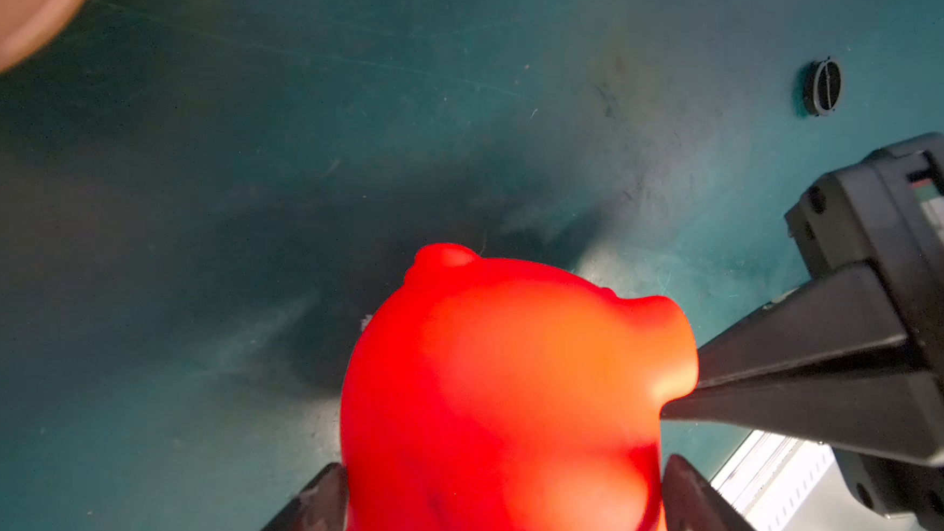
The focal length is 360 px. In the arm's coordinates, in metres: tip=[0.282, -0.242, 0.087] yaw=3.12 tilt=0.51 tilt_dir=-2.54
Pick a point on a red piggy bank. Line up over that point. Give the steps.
Red piggy bank: at (514, 375)
Spot straight below the gripper: (504, 450)
Gap right in the image ≈ 0.002 m
Gap up in the image ≈ 0.021 m
Image right, in the arm's axes = (cos(yaw), sin(yaw)) = (cos(3.12), sin(3.12)) = (-1.000, 0.022)
Image up, in the arm's axes = (-sin(yaw), cos(yaw)) = (-0.022, -1.000)
Move = gap right · image right + gap up · image up = 0.002 · (-1.000, 0.022) + 0.021 · (-0.022, -1.000) = (-0.002, -0.021) m
Target = tip + move = (0.282, -0.242) + (-0.002, -0.021) = (0.280, -0.263) m
Distance to move = √((-0.002)² + (-0.021)²) = 0.021 m
Lined up before moving (within 0.02 m)? 0.021 ≥ 0.02, so no
